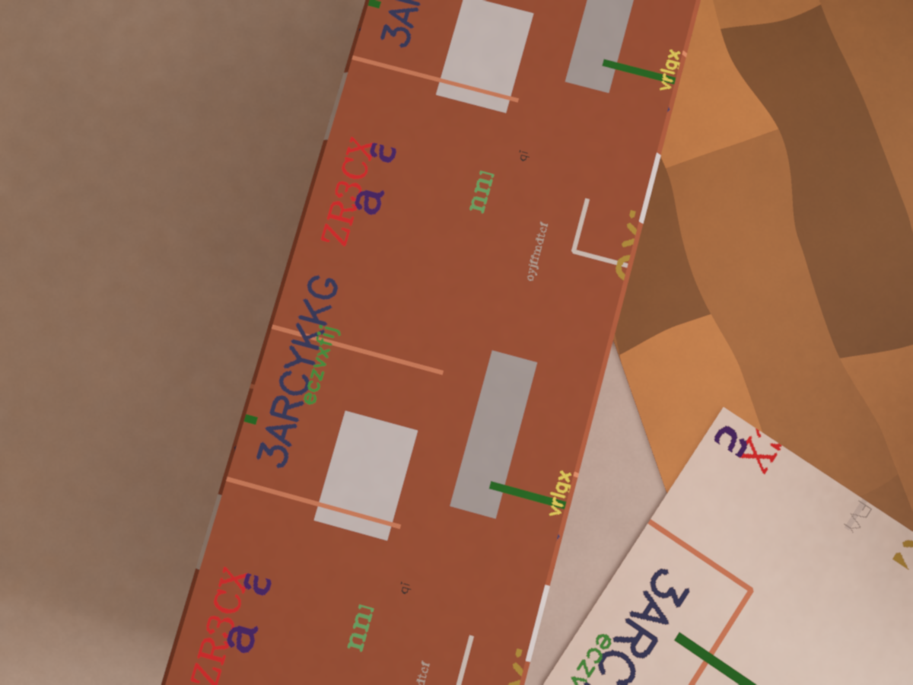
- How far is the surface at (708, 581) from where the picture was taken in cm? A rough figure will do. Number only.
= 36
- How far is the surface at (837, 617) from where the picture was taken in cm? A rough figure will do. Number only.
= 35
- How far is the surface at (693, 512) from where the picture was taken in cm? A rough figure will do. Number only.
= 36
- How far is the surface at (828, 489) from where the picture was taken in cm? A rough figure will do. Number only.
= 36
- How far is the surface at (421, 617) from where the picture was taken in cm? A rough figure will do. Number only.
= 20
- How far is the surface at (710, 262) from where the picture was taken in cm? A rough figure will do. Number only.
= 37
